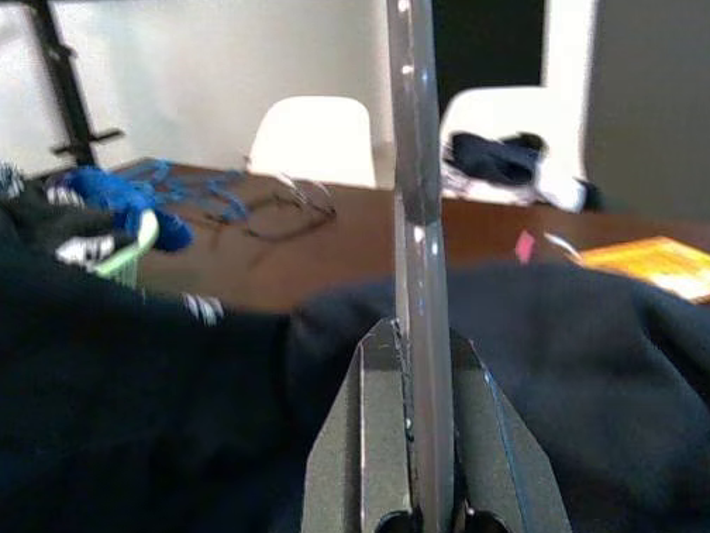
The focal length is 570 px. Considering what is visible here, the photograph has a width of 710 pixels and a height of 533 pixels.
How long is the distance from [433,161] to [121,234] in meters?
0.504

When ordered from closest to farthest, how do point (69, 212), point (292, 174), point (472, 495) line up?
point (472, 495)
point (69, 212)
point (292, 174)

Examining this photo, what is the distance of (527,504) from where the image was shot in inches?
2.70

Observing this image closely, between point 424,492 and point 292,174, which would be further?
point 292,174

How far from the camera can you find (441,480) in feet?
0.231

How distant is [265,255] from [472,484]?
2.093 ft

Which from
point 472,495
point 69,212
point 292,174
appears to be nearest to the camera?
point 472,495

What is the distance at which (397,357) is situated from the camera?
88 mm

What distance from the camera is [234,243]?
729 mm

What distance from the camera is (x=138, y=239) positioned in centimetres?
52.9

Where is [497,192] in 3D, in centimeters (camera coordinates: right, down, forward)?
(24.0, -12.5, 96.4)

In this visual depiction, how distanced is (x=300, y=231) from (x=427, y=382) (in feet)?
2.274

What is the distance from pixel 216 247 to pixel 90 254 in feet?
0.766

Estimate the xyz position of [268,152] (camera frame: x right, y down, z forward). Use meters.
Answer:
(-0.156, -0.203, 1.020)

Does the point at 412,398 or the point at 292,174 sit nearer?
the point at 412,398

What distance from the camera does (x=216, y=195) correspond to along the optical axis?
2.821 feet

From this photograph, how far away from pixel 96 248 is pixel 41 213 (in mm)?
70

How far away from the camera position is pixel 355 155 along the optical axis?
3.138 feet

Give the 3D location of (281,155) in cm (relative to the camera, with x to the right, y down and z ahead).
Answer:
(-13.2, -19.6, 101.0)

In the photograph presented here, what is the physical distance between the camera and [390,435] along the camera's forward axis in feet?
0.248

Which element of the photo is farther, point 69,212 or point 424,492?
point 69,212

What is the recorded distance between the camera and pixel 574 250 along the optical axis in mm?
645
